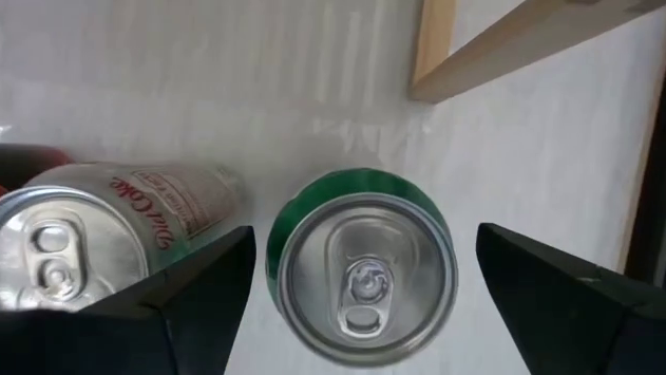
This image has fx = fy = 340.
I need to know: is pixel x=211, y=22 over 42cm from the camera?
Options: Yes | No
No
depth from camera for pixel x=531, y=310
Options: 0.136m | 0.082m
0.082m
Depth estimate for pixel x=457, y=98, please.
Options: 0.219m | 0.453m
0.219m
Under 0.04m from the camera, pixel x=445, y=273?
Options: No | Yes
No
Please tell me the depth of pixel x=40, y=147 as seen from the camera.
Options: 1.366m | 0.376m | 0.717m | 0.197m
0.197m
